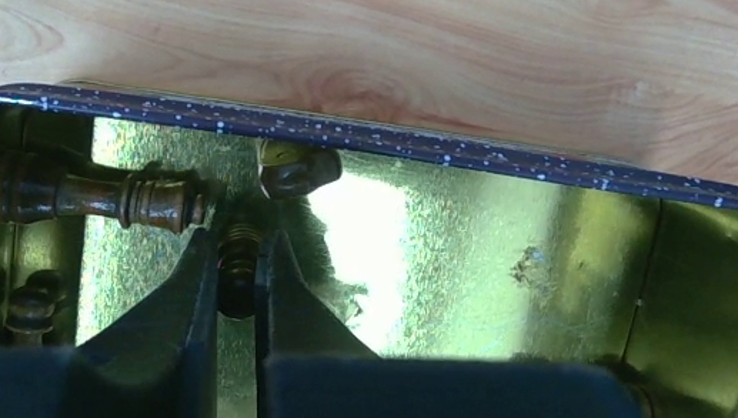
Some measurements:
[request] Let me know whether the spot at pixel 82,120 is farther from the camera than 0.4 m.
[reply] No
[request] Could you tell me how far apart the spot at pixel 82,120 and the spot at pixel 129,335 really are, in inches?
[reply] 3.3 in
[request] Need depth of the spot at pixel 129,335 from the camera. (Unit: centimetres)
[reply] 7.9 cm
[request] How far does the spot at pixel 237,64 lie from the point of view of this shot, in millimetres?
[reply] 151 mm
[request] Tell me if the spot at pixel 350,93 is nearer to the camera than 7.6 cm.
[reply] No
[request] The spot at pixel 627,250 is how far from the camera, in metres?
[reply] 0.182 m
